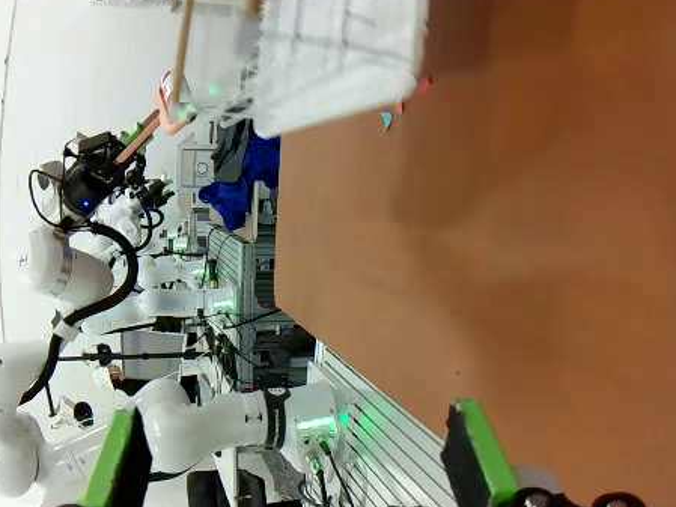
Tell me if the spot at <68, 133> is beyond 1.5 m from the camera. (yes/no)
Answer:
Yes
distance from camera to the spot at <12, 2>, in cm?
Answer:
318.3 cm
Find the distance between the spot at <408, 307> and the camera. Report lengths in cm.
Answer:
70.3 cm
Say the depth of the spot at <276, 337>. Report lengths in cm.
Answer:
212.5 cm
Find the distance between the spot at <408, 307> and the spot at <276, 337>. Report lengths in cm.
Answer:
148.4 cm
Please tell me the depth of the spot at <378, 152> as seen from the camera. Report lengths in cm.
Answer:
81.0 cm
